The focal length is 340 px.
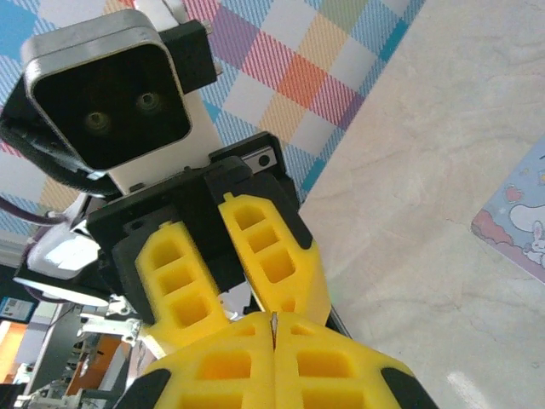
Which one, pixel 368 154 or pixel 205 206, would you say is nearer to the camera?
pixel 205 206

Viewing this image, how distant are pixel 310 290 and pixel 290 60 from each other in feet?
2.237

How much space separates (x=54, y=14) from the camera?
0.568m

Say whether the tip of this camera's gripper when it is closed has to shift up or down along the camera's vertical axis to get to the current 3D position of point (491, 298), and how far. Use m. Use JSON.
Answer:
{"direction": "down", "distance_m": 0.066}

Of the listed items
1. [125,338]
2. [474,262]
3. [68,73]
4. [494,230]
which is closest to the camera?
[68,73]

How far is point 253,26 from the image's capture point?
2.150 feet

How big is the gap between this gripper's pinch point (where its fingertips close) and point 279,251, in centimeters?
2.9

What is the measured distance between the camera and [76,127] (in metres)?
0.108

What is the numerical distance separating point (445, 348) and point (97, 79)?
43.5 cm

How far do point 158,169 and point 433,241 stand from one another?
40.7 centimetres

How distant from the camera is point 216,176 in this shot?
13.8 cm

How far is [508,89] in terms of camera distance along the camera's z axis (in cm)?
43.0

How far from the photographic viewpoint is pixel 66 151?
185 millimetres

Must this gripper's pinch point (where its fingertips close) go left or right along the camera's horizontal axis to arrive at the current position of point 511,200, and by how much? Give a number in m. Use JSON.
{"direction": "right", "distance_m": 0.223}

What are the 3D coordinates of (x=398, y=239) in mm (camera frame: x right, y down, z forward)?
(195, 51, 500)

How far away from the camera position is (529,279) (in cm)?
33.8

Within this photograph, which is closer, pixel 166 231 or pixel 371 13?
pixel 166 231

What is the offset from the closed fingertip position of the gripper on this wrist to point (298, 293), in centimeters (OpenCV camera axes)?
(0.8, -0.7, 1.3)

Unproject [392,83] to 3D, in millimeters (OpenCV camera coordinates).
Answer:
(240, -238, 646)

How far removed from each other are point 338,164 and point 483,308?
1.331 ft

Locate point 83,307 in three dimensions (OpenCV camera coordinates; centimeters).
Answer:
(-53.8, 29.5, 96.6)

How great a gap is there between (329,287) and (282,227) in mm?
507

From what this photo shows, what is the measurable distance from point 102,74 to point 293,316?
9.0 centimetres

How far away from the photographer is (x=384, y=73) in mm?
676

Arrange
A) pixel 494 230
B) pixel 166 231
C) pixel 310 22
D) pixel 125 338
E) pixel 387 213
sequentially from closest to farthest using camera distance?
pixel 166 231 < pixel 494 230 < pixel 387 213 < pixel 310 22 < pixel 125 338

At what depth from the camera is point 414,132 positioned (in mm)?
548
